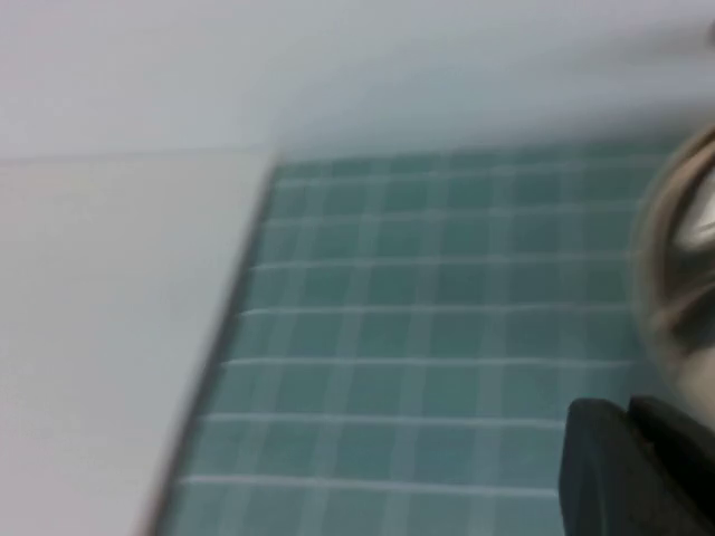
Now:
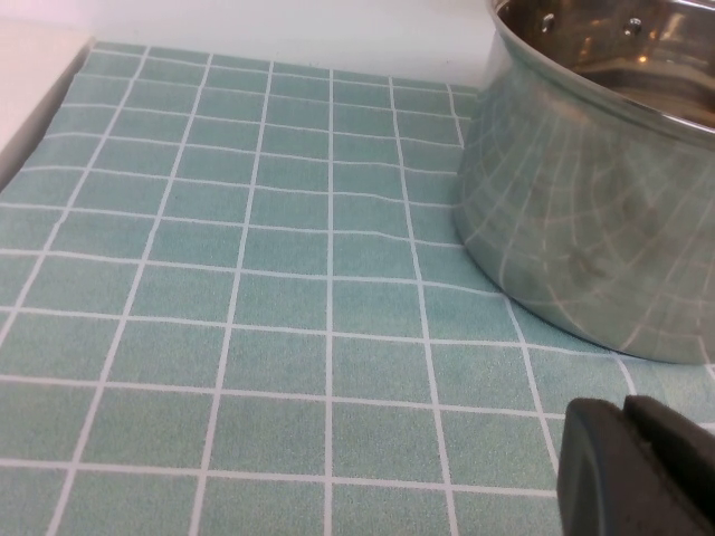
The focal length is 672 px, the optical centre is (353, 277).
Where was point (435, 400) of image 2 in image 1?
out of view
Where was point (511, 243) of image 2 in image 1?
hidden
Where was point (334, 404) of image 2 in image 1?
out of view
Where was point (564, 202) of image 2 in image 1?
hidden
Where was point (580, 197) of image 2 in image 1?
hidden
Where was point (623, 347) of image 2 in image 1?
out of view
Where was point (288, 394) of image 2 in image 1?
out of view
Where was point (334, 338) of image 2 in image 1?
out of view
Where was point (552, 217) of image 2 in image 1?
hidden
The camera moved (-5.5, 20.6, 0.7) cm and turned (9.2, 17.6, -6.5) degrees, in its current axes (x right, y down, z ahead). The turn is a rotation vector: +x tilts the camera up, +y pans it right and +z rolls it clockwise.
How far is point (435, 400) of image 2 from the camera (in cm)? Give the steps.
In image 1: out of view, so can't triangulate
Depth: about 31.7 cm
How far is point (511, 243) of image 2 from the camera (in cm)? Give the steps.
In image 1: hidden, so can't triangulate
Depth: about 35.7 cm
